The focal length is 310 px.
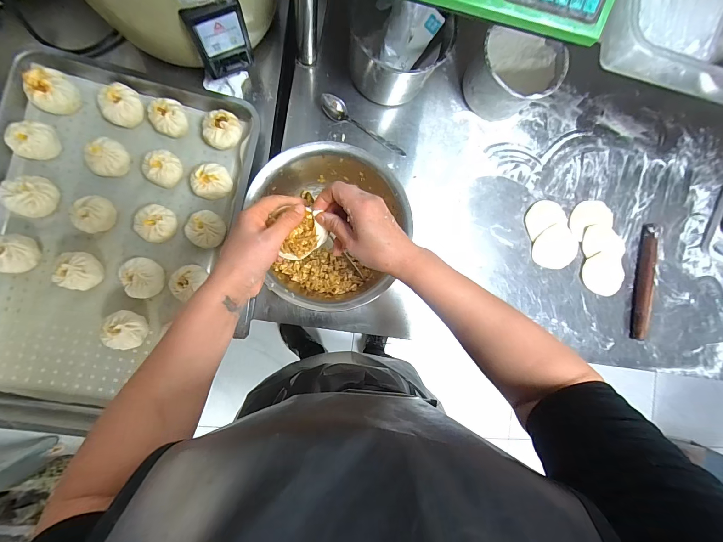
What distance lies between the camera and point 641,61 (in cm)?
39.2

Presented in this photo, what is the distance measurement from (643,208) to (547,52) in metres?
0.407

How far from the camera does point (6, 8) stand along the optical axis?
0.516 m

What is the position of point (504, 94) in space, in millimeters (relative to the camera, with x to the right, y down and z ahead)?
(259, -318, 566)

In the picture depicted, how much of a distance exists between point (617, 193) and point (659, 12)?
409mm

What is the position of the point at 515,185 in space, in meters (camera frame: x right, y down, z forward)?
(0.329, -0.183, 0.668)

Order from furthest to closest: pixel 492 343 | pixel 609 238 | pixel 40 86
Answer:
pixel 609 238
pixel 40 86
pixel 492 343

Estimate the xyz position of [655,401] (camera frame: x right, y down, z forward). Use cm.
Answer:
(152.1, 67.5, 161.8)

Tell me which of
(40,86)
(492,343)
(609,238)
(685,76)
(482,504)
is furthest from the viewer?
(609,238)

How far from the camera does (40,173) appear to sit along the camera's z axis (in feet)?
1.750

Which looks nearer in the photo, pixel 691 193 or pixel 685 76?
pixel 685 76

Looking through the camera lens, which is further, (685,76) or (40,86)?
(40,86)

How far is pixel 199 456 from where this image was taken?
0.699 ft

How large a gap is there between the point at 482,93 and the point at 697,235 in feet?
2.040

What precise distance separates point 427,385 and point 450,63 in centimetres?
102.1

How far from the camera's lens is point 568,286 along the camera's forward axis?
671 millimetres

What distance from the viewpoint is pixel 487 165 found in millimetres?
666

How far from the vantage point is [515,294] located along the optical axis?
2.142 ft

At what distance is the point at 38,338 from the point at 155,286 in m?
0.213

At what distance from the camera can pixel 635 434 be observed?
24.5cm

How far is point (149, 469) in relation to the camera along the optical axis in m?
0.202

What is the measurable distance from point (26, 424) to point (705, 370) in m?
1.314

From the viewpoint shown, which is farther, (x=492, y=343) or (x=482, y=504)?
(x=492, y=343)
